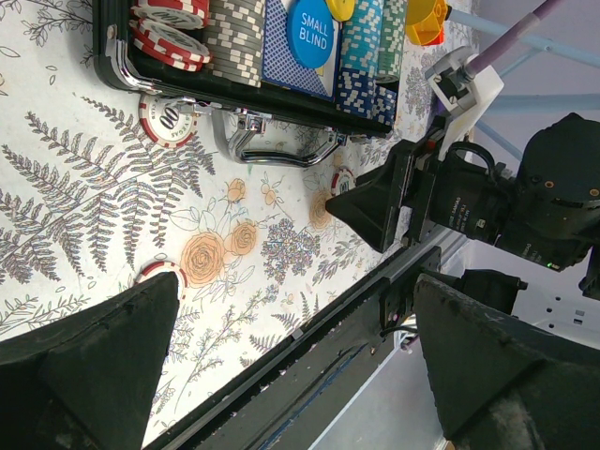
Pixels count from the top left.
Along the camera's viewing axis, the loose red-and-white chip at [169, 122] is 25cm out.
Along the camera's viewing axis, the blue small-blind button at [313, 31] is 30cm out.
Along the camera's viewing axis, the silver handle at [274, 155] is 33cm out.
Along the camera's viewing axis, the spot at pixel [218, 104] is 24cm out.
